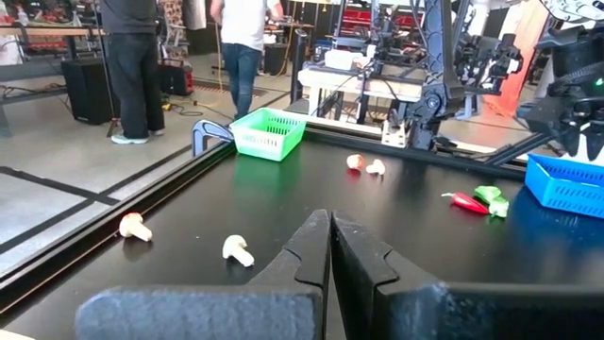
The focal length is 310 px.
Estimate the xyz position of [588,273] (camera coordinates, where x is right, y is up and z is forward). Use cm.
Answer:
(34.0, -12.0, 36.2)

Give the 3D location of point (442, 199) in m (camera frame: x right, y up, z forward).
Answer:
(0.224, -0.044, 0.494)

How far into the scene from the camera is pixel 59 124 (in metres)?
2.971

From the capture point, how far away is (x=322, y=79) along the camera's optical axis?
1.703m

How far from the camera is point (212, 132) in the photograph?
601mm

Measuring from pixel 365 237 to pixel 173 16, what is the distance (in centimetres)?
537.4

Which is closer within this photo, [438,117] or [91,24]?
[438,117]

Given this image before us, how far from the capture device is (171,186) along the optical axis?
440 millimetres

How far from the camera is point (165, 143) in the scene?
2.819 metres

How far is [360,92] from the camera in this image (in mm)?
1651

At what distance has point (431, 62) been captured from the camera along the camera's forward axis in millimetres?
601

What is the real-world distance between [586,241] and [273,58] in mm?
5345

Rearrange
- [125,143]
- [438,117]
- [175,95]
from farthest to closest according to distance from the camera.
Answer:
[175,95]
[125,143]
[438,117]

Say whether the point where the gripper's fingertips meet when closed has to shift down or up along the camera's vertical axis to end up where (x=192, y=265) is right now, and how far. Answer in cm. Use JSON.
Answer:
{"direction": "down", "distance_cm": 7.7}

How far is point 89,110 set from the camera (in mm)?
3034

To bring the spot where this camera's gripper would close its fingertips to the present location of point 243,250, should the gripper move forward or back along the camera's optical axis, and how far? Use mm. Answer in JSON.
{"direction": "forward", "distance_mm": 216}

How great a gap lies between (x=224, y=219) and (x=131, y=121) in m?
2.705

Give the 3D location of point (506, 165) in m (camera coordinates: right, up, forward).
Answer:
(0.405, 0.014, 0.606)

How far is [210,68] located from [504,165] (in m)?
5.318

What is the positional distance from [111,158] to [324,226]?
9.289 ft

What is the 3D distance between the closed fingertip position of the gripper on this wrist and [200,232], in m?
0.293

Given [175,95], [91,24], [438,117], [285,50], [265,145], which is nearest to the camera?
[265,145]

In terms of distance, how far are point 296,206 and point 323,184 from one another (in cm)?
8.4

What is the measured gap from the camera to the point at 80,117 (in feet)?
10.163

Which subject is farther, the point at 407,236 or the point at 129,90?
the point at 129,90

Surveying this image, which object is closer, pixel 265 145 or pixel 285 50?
pixel 265 145

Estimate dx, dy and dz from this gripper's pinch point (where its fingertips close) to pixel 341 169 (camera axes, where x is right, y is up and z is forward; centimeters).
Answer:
(5.8, 2.5, 45.0)
